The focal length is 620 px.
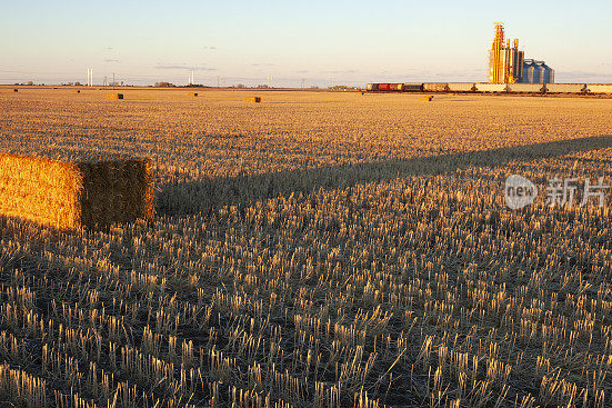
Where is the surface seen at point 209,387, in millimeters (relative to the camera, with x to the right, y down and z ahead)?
(-678, 1285, 4359)

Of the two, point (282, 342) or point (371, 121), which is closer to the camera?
point (282, 342)

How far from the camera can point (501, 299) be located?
6.15 meters

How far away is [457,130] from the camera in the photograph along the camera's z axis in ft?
94.3

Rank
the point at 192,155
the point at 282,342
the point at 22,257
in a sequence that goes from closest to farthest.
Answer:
the point at 282,342
the point at 22,257
the point at 192,155

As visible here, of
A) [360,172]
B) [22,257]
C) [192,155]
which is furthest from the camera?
[192,155]

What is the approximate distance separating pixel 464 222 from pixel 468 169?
6098mm

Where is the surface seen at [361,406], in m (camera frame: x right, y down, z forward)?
(0.36, 1.32, 4.07)

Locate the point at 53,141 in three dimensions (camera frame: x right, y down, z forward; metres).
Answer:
(-8.36, -2.07, 20.46)

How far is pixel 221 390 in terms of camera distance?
4.37 m

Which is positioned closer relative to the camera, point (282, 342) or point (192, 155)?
point (282, 342)

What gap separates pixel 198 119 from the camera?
34.7 m

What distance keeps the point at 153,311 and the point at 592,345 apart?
3.92 m

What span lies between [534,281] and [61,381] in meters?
4.94

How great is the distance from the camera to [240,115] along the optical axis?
132 feet

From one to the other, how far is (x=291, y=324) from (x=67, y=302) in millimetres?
2183

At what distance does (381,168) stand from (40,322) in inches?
449

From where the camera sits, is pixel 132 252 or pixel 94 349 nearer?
pixel 94 349

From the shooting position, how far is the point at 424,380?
15.1 ft

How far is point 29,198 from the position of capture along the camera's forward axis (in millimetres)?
9027

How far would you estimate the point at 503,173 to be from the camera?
14.9 meters

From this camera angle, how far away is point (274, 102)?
2556 inches

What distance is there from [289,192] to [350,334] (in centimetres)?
721
